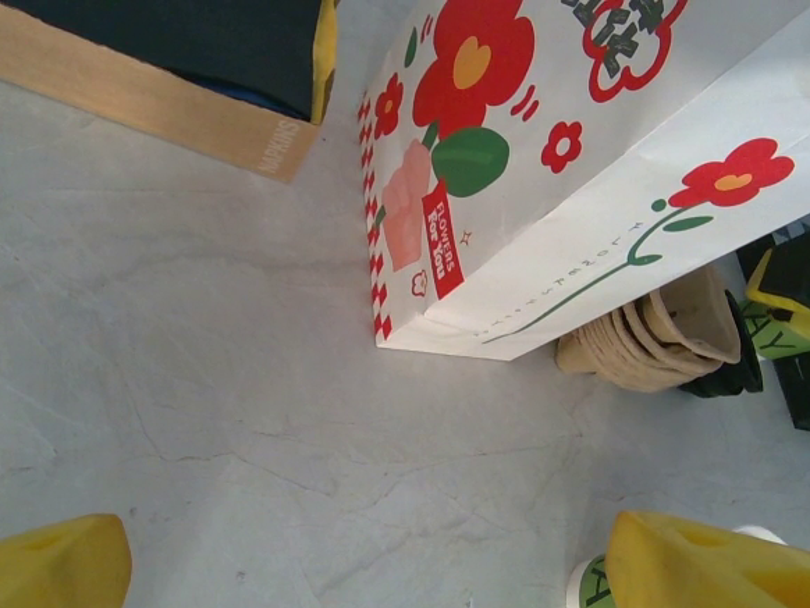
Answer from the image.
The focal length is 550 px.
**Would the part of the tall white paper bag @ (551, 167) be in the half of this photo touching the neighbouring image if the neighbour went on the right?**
yes

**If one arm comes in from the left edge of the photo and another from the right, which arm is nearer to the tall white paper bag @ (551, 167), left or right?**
right

